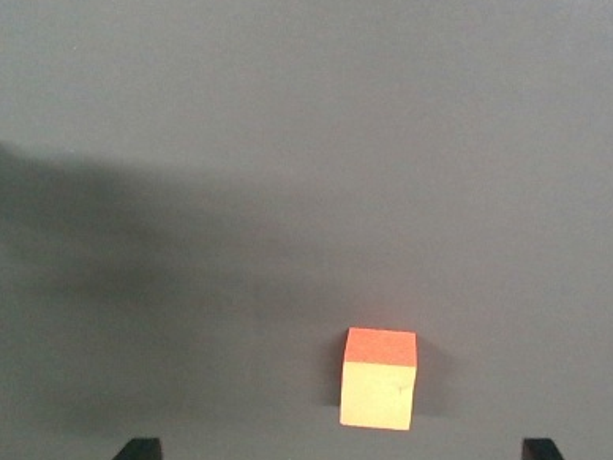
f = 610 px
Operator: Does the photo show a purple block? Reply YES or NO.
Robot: NO.
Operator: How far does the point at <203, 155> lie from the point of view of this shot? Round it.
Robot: 0.53 m.
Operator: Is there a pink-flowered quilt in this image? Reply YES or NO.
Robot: NO.
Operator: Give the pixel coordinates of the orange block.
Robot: <381, 378>
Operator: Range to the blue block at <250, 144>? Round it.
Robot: Blue block not found.
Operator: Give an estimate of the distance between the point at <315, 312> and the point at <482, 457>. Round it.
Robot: 0.22 m.
